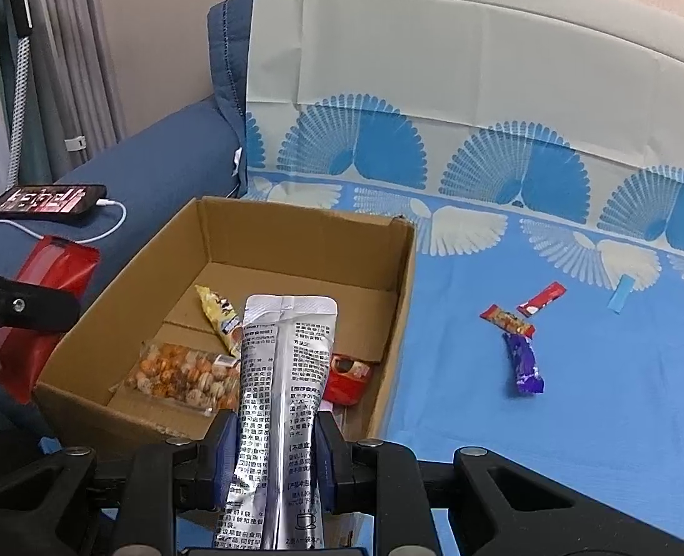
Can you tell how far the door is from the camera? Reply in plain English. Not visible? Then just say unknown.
unknown
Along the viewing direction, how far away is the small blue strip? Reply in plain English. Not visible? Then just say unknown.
From the viewpoint of this photo, the small blue strip is 63 cm away.
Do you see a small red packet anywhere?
Yes
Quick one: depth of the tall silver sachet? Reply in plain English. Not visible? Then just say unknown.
The tall silver sachet appears at a camera distance of 14 cm.
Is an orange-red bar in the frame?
Yes
